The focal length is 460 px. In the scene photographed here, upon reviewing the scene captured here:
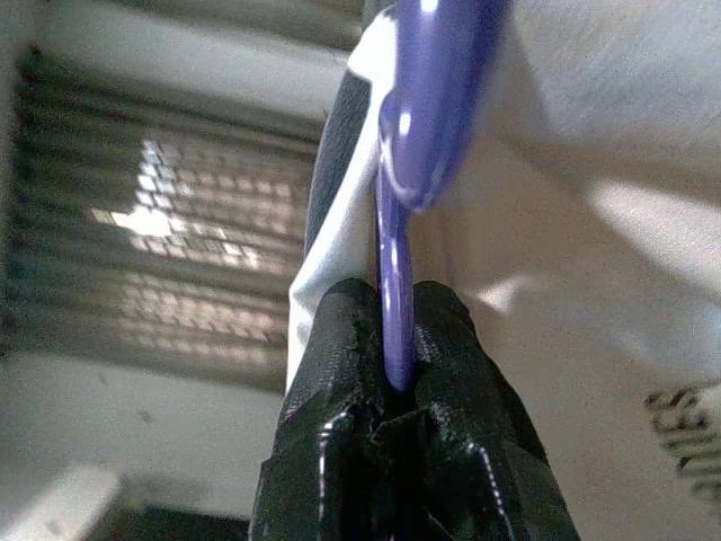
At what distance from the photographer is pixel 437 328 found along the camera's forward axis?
72 millimetres

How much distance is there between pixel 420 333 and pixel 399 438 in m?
0.017

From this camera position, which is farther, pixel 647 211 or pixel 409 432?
pixel 647 211

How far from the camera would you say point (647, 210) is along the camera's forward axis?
8.8cm

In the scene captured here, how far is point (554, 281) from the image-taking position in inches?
4.07

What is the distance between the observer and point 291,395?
0.066 m

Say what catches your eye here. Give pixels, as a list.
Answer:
- purple plastic hanger (435,80)

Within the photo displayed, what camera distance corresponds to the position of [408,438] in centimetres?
6.1

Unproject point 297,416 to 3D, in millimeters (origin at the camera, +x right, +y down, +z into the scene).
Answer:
(-8, 20, 61)

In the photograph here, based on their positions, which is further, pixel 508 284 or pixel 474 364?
pixel 508 284

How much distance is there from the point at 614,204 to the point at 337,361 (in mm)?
65

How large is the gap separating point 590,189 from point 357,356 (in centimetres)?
5.8

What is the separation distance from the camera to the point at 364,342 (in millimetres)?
68

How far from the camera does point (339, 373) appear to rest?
0.206ft

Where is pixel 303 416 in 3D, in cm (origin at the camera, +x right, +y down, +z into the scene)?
(-0.8, 2.0, 6.0)

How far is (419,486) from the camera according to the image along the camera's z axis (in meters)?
0.060

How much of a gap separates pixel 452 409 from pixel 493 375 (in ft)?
0.036
